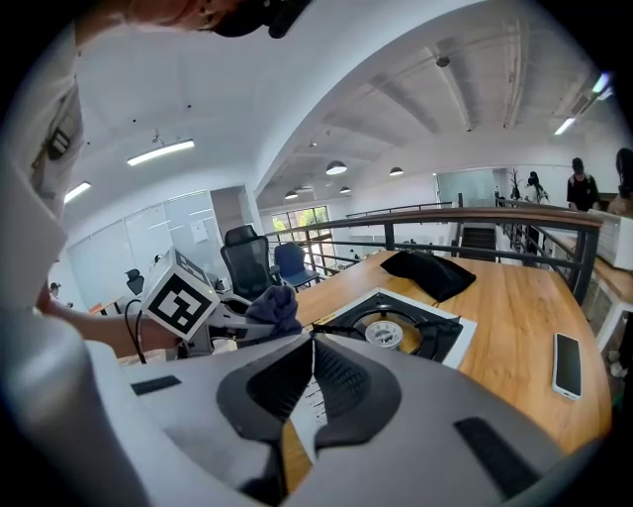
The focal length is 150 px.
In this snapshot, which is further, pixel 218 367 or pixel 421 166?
pixel 421 166

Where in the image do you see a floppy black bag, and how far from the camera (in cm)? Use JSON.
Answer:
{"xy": [430, 272], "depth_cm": 44.5}

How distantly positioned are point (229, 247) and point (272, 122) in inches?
78.18

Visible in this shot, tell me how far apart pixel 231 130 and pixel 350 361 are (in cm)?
393.9

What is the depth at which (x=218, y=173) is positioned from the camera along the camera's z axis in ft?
8.82

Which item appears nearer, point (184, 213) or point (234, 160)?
point (184, 213)

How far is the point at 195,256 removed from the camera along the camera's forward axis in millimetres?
2744

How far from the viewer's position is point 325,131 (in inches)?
117.21

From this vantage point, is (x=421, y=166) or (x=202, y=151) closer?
(x=202, y=151)

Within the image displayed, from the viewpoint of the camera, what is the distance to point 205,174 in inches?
100.17

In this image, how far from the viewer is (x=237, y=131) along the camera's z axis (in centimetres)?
237.9

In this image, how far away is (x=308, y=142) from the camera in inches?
128.80

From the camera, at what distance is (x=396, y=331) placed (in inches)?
9.18

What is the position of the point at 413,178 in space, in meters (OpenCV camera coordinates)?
(3.429, -2.817, 4.404)

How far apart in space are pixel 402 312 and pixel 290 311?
0.718 feet

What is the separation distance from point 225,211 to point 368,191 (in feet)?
18.03

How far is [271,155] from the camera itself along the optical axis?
2.05m

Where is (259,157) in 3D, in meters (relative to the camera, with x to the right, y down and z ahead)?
(-1.152, -1.988, 2.535)
